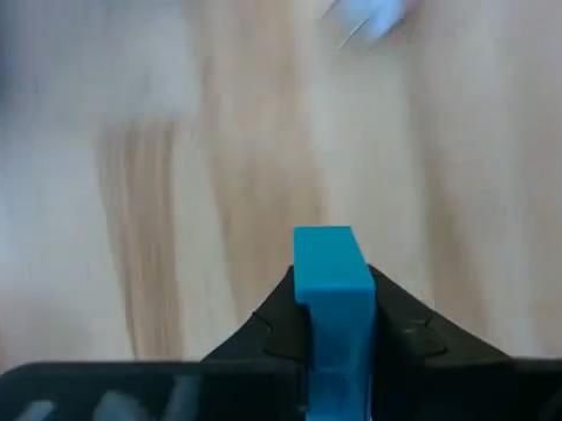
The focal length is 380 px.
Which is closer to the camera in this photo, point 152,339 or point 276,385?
point 276,385

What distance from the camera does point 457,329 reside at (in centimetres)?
6.7

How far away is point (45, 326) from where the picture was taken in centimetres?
15.2

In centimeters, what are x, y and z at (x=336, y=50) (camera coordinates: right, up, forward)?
(2.3, 6.6, 15.5)

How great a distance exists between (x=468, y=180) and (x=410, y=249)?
40 mm

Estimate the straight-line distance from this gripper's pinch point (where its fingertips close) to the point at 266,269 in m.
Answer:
0.054

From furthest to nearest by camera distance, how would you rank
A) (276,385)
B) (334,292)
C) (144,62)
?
(144,62), (334,292), (276,385)

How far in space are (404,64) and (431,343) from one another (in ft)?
0.427

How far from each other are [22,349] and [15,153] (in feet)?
0.250

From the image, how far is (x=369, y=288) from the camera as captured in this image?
0.249 feet

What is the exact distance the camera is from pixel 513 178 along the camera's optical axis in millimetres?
165

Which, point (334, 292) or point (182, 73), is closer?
point (334, 292)

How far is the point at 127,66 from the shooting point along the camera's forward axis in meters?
0.148

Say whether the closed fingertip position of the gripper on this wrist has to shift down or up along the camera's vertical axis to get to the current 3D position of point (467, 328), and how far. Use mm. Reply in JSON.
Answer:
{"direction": "down", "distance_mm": 34}

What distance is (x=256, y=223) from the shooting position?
157 mm

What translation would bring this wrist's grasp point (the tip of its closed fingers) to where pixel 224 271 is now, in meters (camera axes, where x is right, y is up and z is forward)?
(-0.038, -0.005, 0.048)

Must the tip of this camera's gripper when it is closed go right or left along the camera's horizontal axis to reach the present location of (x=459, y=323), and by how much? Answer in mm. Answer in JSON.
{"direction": "right", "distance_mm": 66}

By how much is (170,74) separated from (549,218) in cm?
17.8

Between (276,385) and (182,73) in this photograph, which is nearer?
(276,385)

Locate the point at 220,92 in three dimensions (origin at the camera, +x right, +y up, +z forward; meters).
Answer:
(-0.024, 0.047, 0.152)

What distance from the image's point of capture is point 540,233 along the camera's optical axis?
169 millimetres

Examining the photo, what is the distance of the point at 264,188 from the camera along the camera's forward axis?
156mm

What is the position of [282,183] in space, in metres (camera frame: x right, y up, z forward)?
(0.001, 0.011, 0.157)

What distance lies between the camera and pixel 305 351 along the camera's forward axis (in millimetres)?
63

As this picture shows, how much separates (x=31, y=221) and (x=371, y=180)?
13.6 centimetres

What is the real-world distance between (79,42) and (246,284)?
0.114 m

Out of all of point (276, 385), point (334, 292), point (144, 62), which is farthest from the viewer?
point (144, 62)
